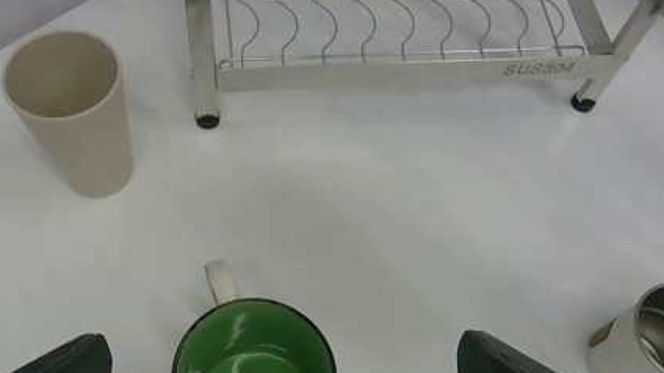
[request] If each object's y is its pixel distance from the top edge of the image, which is farther from zero, the beige tumbler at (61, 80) or the glossy green-lined mug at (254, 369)?
[reply] the glossy green-lined mug
[request] Suppose the beige tumbler and the glossy green-lined mug swapped spots. In the image, which side of the glossy green-lined mug would the beige tumbler then be on: left or right?
[reply] right
[request] After turning this image a quarter turn counterclockwise, is the glossy green-lined mug above or below the beige tumbler?
[reply] above
